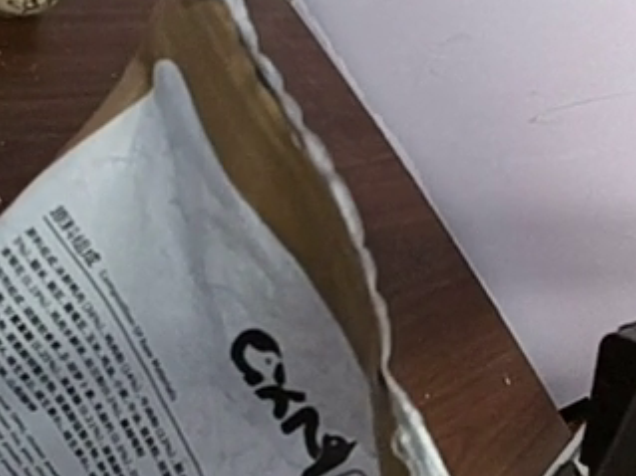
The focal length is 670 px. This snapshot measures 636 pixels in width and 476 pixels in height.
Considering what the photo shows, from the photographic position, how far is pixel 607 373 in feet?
0.56

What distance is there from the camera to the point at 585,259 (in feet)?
2.46

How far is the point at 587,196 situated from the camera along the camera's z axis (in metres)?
0.74

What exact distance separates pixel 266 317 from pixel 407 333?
0.49 metres

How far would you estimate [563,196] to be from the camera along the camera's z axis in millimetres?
760

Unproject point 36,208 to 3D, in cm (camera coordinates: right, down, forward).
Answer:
(-8.4, -1.0, 19.0)

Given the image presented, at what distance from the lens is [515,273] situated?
0.81 meters

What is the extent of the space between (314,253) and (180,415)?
2.51 inches

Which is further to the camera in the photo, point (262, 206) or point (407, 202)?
point (407, 202)

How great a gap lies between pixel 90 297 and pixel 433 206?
0.66 metres

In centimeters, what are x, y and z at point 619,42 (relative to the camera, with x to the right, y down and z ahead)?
(34.1, -22.6, 69.3)

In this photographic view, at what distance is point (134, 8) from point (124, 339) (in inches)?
22.04

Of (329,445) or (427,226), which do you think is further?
(427,226)

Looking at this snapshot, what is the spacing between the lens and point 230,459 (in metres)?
0.17

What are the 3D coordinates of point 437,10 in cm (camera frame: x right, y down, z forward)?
(15.4, -29.5, 82.9)

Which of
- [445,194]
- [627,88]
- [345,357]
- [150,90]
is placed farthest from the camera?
[445,194]

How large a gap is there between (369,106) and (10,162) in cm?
54.3

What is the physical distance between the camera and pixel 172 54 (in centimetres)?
17.9

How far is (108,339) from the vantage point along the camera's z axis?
0.19m

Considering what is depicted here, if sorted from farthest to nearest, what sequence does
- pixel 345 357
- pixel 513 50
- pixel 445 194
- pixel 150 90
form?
pixel 445 194, pixel 513 50, pixel 150 90, pixel 345 357

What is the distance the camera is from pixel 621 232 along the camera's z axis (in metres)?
0.72

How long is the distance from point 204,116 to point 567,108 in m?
0.67
